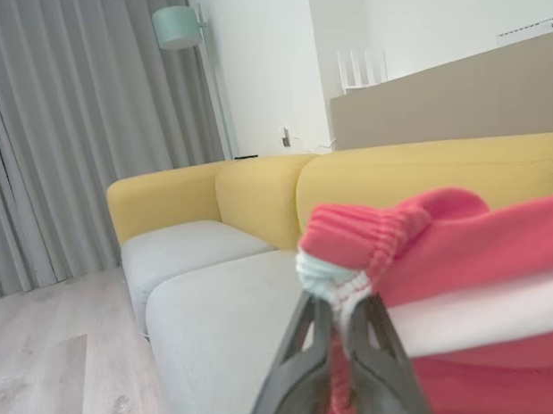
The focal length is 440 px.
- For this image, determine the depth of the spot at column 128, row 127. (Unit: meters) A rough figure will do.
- 3.5 m
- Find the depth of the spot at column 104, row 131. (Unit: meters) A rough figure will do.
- 3.5 m
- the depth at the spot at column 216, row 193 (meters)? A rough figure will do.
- 2.8 m
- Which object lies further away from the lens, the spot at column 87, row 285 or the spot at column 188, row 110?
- the spot at column 188, row 110
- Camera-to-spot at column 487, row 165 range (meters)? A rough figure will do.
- 0.8 m
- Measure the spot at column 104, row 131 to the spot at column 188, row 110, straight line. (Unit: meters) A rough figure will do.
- 0.6 m
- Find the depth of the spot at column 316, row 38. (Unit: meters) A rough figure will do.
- 1.9 m
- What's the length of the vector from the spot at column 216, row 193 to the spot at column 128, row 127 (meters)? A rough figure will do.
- 1.2 m
